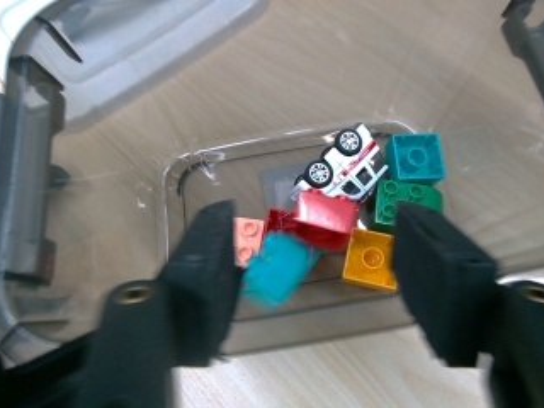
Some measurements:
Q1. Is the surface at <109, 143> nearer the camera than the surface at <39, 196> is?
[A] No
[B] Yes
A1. [A] No

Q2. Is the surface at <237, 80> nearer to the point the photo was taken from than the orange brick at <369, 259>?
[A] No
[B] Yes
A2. [A] No

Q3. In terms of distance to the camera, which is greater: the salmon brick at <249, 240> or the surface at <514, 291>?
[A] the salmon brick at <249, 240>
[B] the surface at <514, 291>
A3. [A] the salmon brick at <249, 240>

